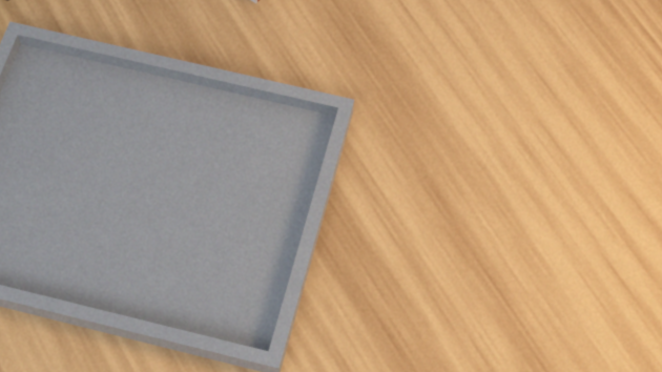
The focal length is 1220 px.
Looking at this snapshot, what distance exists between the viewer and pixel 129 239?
70.7 centimetres

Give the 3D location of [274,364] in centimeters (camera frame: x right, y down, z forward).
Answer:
(-3.1, 9.7, 66.4)

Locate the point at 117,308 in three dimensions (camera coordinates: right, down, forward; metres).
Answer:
(-0.121, 0.069, 0.688)

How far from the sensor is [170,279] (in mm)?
696

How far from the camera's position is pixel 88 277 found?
2.282 ft

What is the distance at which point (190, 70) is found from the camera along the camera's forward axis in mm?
747

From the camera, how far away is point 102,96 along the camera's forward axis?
75.0 centimetres

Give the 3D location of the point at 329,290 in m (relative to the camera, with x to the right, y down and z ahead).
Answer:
(-0.001, 0.060, 0.699)

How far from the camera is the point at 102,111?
2.444ft

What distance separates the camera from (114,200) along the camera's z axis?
0.718 meters

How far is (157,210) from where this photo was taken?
716 mm

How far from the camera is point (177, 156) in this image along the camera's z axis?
2.403ft
